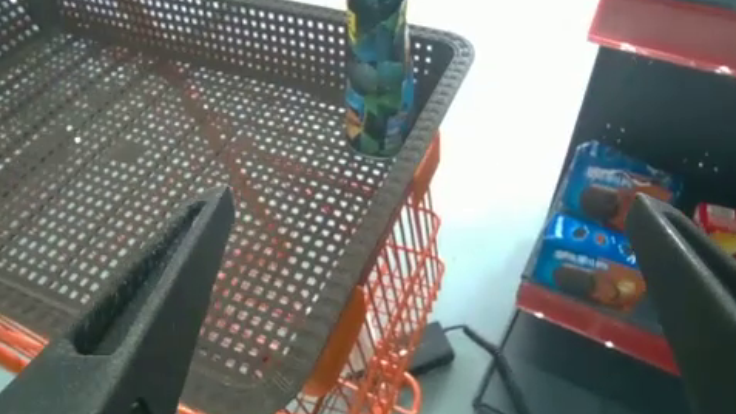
Distance of pixel x=713, y=57 from the lens? (Unit: mm) -> 370 millimetres
How far into the scene is pixel x=167, y=189, counting from the camera? (Unit: mm) -> 447 millimetres
Quick sanity check: pixel x=247, y=207 more than 280 millimetres out from the camera? (yes/no) -> yes
